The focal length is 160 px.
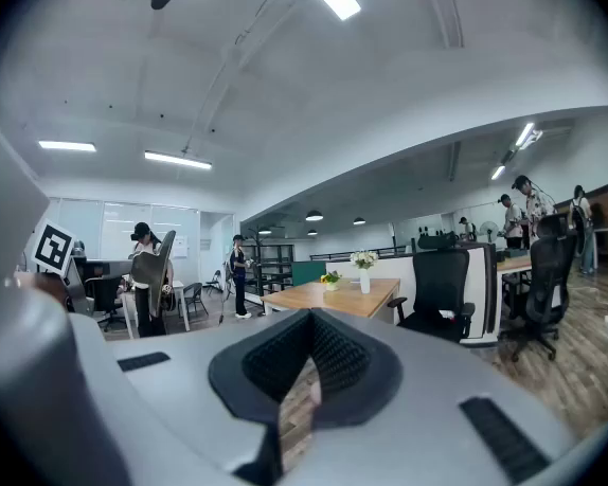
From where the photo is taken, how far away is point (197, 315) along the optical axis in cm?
294.0

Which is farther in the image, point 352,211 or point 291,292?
point 352,211

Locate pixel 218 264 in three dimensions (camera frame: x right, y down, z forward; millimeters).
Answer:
(-2826, 729, 4961)

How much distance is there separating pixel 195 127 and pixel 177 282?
3024 mm

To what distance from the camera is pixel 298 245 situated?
303.87 inches

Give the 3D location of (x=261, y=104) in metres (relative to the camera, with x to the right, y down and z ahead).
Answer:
(-0.797, -2.461, 2.215)

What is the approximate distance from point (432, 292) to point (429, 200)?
219.66 inches

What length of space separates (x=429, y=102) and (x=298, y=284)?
3.052 meters

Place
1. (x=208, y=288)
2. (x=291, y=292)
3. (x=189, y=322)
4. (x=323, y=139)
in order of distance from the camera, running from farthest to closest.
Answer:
(x=208, y=288), (x=189, y=322), (x=323, y=139), (x=291, y=292)

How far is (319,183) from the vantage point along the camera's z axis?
7.499 feet

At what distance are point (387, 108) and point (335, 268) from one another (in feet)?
7.217

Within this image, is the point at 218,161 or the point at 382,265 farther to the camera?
the point at 218,161

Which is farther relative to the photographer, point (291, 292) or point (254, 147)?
point (254, 147)

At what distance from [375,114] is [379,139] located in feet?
1.291

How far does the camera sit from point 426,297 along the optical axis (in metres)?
1.191

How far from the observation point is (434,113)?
3.574ft

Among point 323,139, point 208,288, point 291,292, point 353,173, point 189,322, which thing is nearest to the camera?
point 291,292

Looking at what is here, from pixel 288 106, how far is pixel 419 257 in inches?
125.36

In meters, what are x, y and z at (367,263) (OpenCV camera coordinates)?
(0.493, 0.163, 1.197)

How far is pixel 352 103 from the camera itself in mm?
1781

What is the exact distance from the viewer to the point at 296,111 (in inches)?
97.73

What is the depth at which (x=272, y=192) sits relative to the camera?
10.377 ft

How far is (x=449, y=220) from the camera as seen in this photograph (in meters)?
4.808
